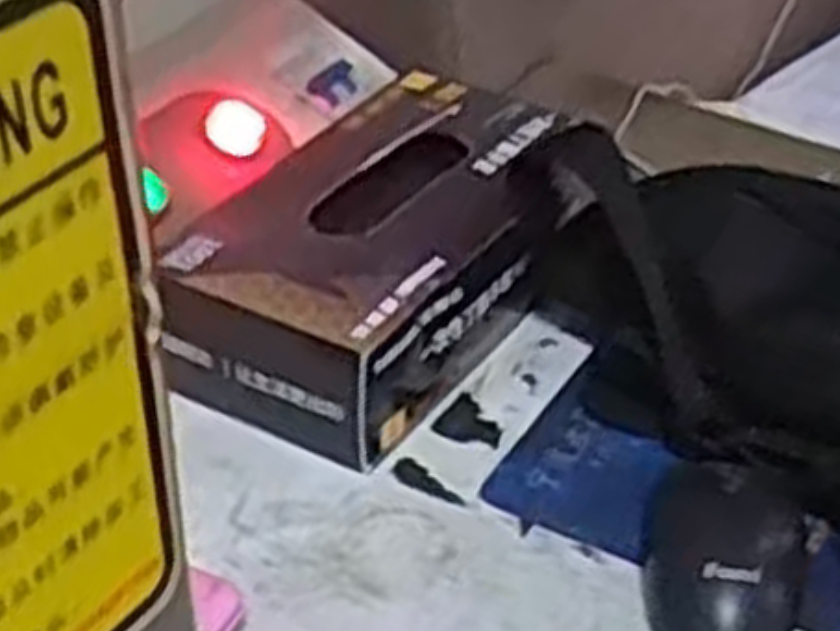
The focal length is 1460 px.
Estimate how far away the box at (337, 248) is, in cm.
69.1
